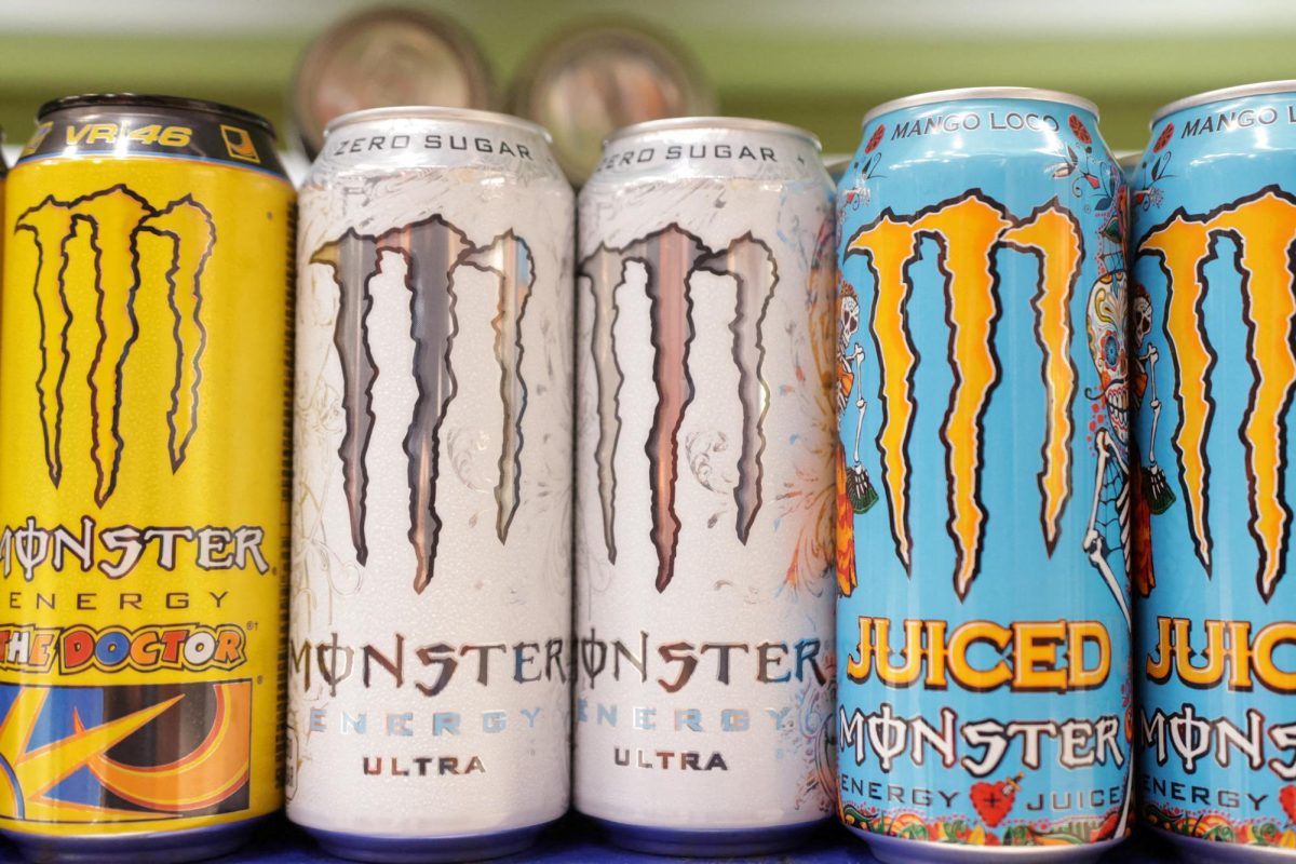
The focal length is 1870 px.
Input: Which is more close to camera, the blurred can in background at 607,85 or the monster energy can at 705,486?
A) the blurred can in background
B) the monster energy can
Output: B) the monster energy can
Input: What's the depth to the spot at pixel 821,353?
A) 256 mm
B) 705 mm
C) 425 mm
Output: C) 425 mm
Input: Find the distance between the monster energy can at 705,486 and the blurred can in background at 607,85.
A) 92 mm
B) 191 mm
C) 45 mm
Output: B) 191 mm
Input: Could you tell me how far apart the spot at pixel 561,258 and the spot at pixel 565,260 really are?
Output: 2 mm
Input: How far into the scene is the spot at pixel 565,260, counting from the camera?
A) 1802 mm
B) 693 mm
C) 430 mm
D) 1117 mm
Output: C) 430 mm
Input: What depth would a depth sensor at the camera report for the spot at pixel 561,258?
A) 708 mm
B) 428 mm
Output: B) 428 mm
